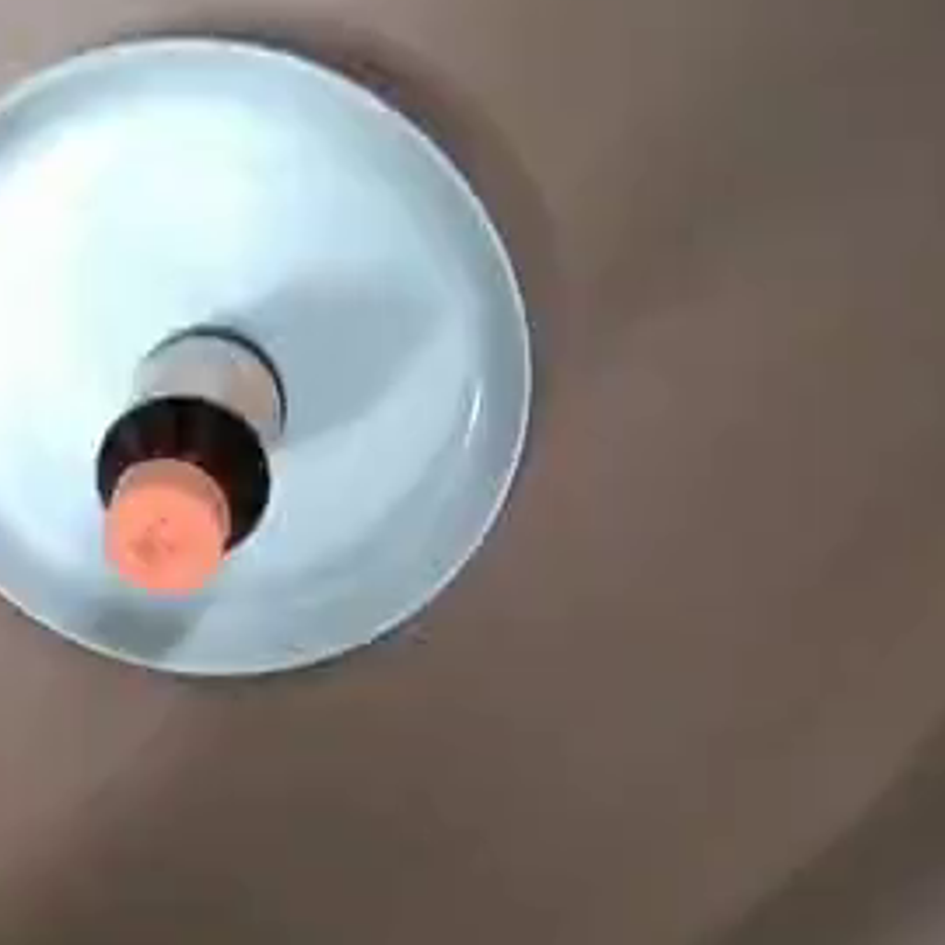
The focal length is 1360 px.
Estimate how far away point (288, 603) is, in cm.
42.8
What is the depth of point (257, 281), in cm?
38.1
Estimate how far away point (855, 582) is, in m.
0.43
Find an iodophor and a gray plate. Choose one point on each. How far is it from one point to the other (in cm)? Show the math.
Iodophor: pixel (176, 488), depth ≈ 31.3 cm
Gray plate: pixel (379, 260), depth ≈ 37.6 cm
Offset across the image ≈ 8.6 cm
Depth offset = 37.6 - 31.3 = 6.3 cm
Straight-line distance = √(offset across the image² + depth offset²) = √(8.6² + 6.3²) = 10.7 cm
